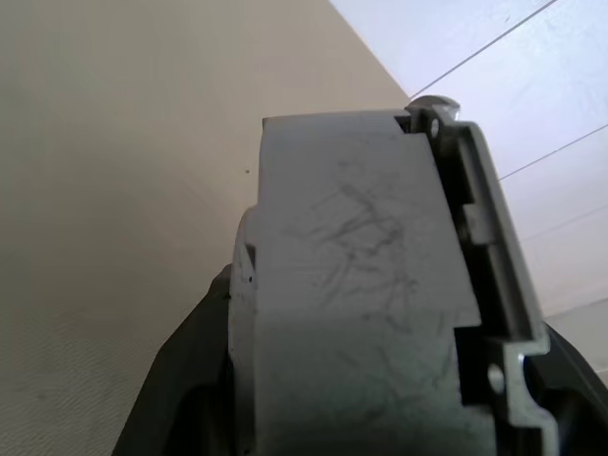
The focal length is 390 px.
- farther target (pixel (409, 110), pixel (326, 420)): pixel (409, 110)
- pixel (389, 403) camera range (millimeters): 54
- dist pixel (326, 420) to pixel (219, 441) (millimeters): 21
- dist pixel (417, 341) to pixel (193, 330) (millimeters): 39
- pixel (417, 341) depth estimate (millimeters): 55
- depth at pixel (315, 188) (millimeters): 65
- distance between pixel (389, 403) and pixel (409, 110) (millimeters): 53
